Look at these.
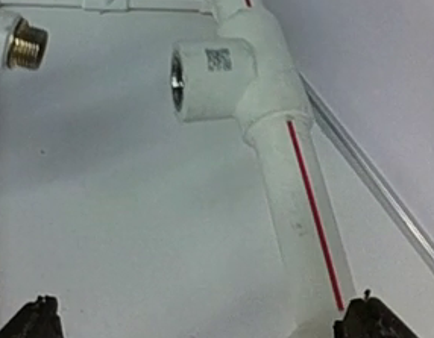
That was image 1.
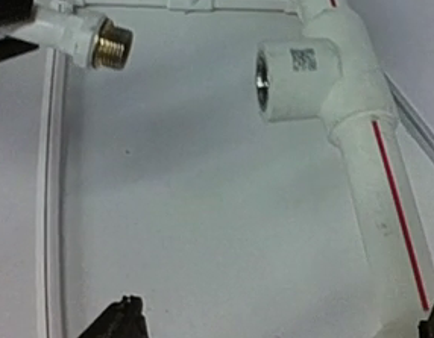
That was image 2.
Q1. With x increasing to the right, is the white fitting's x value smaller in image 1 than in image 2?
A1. Yes.

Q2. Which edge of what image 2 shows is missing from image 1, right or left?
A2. Left.

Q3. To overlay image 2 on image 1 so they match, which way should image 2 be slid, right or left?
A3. Left.

